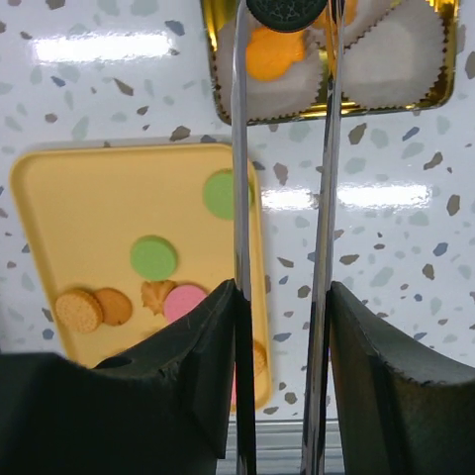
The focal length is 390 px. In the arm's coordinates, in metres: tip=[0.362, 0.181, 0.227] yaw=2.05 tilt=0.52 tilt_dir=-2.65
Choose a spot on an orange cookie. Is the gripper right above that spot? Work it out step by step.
Orange cookie: at (117, 309)
Spot straight below the gripper: (286, 180)
Error right in the picture: about -0.173 m
Error up in the picture: about -0.131 m
Picture right, in the arm's axes = (cos(yaw), sin(yaw)) = (cos(2.05), sin(2.05)) = (-0.461, 0.887)
Picture up, in the arm's axes = (-sin(yaw), cos(yaw)) = (-0.887, -0.461)
Move = error right * picture right + error up * picture up = -0.173 * (-0.461, 0.887) + (-0.131) * (-0.887, -0.461) = (0.196, -0.093) m
Goal = tip + move = (0.362, 0.181) + (0.196, -0.093) = (0.558, 0.088) m
Distance to move = sqrt(0.196^2 + (-0.093)^2) = 0.217 m
Lined up (within 0.02 m)? 0.217 >= 0.02, so no
